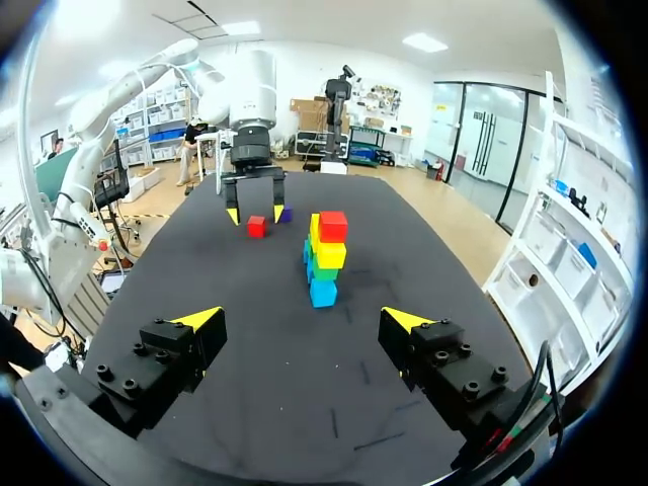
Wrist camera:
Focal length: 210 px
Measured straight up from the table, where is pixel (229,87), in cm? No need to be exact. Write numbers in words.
twenty-nine centimetres
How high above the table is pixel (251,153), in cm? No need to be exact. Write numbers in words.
seventeen centimetres
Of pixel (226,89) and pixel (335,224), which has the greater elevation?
pixel (226,89)
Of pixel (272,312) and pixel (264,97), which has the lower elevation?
pixel (272,312)
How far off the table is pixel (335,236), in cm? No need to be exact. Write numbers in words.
ten centimetres
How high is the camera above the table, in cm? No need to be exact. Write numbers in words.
twenty-four centimetres
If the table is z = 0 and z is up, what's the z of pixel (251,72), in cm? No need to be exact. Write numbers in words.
thirty-two centimetres
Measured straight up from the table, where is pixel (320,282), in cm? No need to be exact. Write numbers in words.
three centimetres
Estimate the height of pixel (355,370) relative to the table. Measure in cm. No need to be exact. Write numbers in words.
zero centimetres
